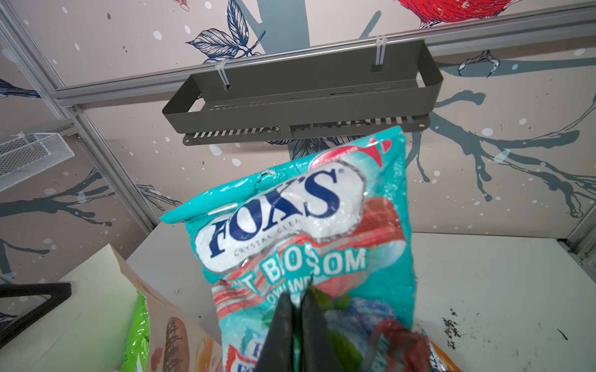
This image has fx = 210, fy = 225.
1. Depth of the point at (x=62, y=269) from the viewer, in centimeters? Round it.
about 54 centimeters
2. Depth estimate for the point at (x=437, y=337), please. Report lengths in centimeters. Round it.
about 37 centimeters
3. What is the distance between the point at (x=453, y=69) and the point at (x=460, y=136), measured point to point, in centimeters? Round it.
about 13 centimeters
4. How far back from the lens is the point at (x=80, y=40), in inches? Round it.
about 18 inches
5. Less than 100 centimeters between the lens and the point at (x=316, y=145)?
yep
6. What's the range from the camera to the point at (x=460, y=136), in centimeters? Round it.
about 42 centimeters
